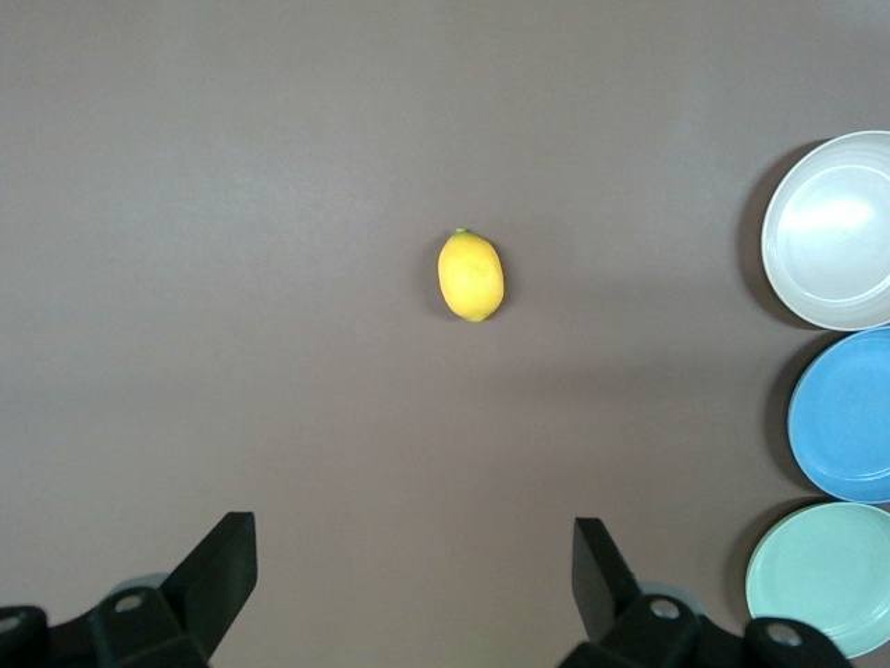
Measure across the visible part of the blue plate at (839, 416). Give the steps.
Physical size: about 17.4 cm
Opposite edges: (839, 341), (839, 497)
Size in the image = 497 - 341 = 156 px
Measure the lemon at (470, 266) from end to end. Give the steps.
Physical size: about 8.5 cm
Opposite edges: (470, 233), (470, 320)
Size in the image = 320 - 233 = 87 px
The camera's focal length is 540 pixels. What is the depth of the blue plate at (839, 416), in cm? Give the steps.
Depth = focal length * physical size / size in the image = 540 * 17.4 / 156 = 60.2 cm
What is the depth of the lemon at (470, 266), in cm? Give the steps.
Depth = focal length * physical size / size in the image = 540 * 8.5 / 87 = 52.8 cm
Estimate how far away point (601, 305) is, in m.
0.573
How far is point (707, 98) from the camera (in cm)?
53.9
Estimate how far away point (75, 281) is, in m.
0.570
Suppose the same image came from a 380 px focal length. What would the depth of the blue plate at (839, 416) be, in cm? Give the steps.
Depth = focal length * physical size / size in the image = 380 * 17.4 / 156 = 42.4 cm
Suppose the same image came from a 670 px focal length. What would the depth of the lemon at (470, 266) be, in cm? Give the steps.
Depth = focal length * physical size / size in the image = 670 * 8.5 / 87 = 65.5 cm
